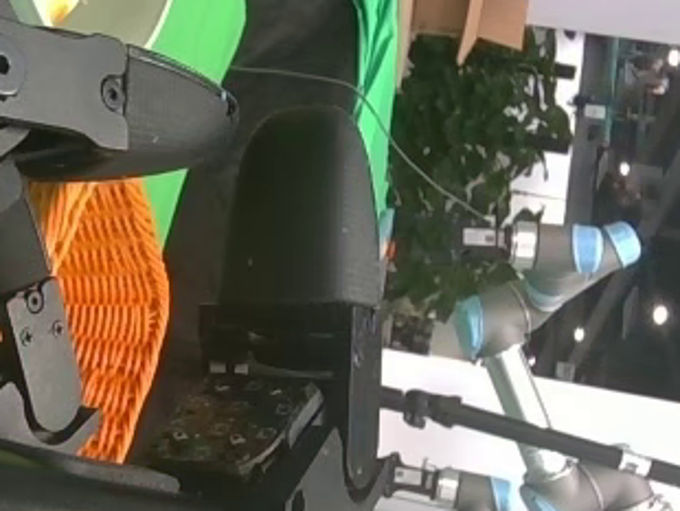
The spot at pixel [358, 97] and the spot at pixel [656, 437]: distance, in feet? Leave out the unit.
4.3

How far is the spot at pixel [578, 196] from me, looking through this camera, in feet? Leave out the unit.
19.3

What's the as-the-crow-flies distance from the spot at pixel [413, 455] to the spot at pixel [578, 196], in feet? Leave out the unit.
13.7

